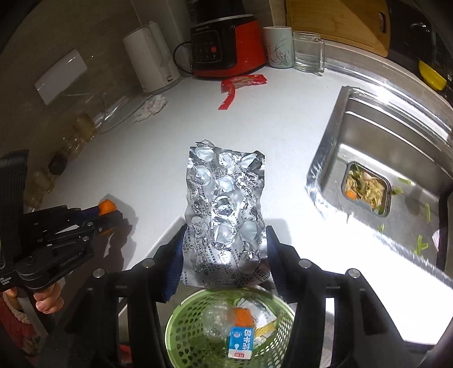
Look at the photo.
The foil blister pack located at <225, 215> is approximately 6 cm in width.
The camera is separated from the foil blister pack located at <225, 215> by 12 cm.
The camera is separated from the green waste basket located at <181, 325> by 28 cm.
